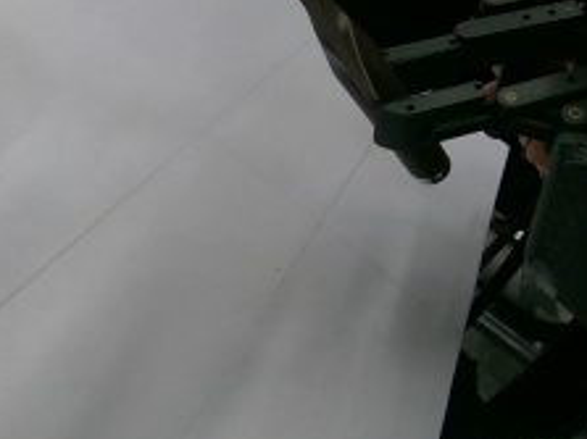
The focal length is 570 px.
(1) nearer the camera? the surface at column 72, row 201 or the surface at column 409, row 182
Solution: the surface at column 72, row 201
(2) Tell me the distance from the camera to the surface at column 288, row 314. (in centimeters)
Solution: 29.9 cm
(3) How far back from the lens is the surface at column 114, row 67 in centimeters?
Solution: 34.4 cm
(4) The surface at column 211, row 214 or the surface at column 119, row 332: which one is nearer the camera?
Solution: the surface at column 119, row 332
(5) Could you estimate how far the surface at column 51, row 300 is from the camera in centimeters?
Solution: 23.4 cm
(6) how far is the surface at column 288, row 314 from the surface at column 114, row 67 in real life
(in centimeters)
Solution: 18.6 cm
